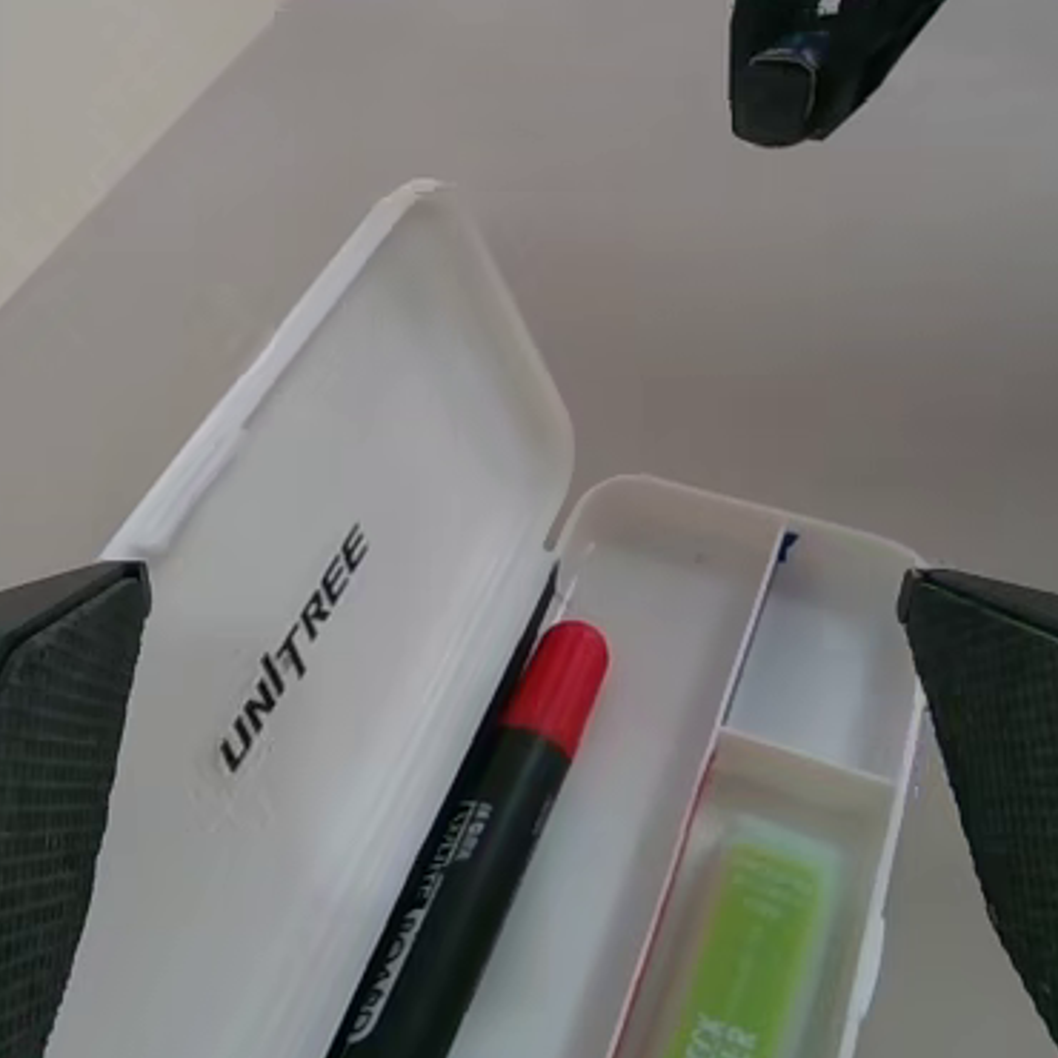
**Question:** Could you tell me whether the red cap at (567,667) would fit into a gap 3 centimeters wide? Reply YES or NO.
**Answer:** YES.

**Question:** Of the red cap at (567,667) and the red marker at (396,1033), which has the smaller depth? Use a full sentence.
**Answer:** Comparing how far the red cap at (567,667) and the red marker at (396,1033) are from the camera, the nearer is the red marker.

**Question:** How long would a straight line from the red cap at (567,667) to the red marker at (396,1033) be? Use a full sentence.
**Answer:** The distance from the red cap at (567,667) to the red marker at (396,1033) is 0.083 meters.

